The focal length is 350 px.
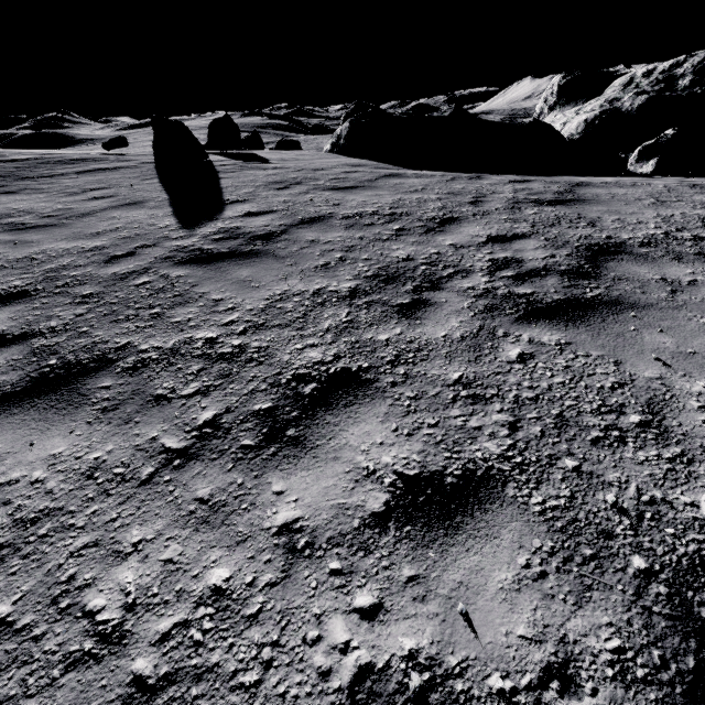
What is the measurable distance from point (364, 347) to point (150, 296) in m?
2.56

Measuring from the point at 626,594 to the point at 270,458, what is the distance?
69.2 inches

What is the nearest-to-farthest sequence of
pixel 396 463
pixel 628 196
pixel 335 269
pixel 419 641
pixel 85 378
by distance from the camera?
pixel 419 641, pixel 396 463, pixel 85 378, pixel 335 269, pixel 628 196

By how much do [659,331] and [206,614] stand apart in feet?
12.0

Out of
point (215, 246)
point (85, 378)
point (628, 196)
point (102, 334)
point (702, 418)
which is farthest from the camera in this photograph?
point (628, 196)

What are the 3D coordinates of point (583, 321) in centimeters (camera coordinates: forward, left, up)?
(309, -202, 27)

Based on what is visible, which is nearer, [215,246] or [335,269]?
[335,269]

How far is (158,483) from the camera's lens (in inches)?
77.7

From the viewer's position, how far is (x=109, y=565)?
163 cm

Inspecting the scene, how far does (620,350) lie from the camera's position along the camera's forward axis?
273 cm

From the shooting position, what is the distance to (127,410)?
246 cm

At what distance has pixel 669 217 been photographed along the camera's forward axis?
528 centimetres

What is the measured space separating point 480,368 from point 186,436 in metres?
2.09

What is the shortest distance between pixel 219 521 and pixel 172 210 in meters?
6.51

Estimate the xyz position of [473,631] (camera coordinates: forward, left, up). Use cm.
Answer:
(137, -47, -108)

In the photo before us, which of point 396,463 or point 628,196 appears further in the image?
point 628,196

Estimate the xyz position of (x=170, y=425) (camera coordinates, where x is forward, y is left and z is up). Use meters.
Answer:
(2.32, 1.20, -0.48)

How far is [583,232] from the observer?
4.86m

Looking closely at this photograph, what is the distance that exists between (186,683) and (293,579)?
481 millimetres

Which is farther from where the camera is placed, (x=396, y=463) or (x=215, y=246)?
(x=215, y=246)

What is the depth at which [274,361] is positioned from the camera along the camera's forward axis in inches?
111

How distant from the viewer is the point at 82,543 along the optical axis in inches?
67.6

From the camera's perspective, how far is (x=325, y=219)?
5781 millimetres
